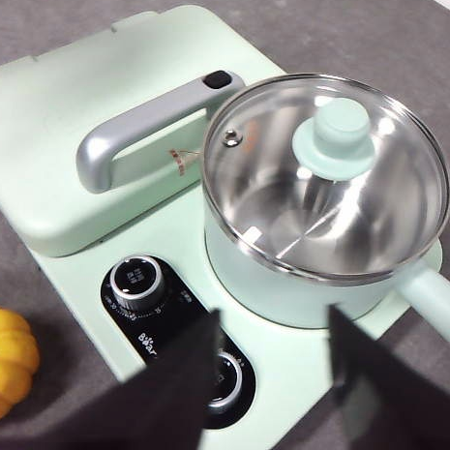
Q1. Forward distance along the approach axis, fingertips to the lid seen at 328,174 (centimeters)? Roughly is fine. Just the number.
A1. 13

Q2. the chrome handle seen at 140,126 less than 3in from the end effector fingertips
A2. Nope

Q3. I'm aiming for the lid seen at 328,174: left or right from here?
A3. right

